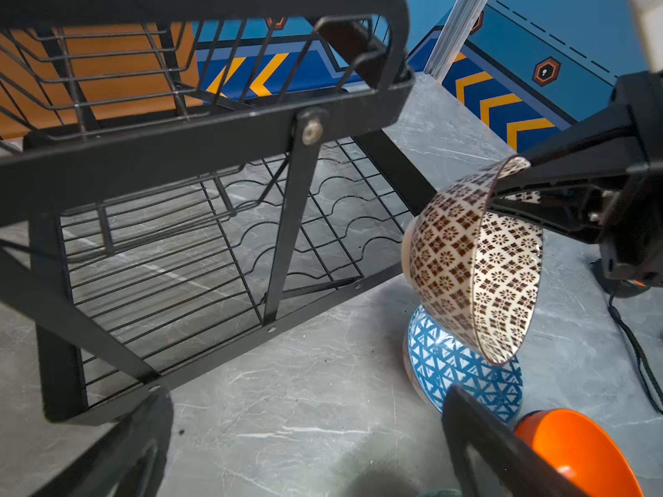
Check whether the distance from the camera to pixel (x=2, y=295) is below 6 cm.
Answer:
No
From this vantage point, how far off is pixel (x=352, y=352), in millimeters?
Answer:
309 mm
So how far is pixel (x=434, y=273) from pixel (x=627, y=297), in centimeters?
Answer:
48.6 cm
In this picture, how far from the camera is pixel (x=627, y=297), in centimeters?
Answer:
46.2 cm
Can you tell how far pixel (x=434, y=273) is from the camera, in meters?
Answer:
0.171 m
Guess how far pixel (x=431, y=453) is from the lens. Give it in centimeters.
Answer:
28.3 cm
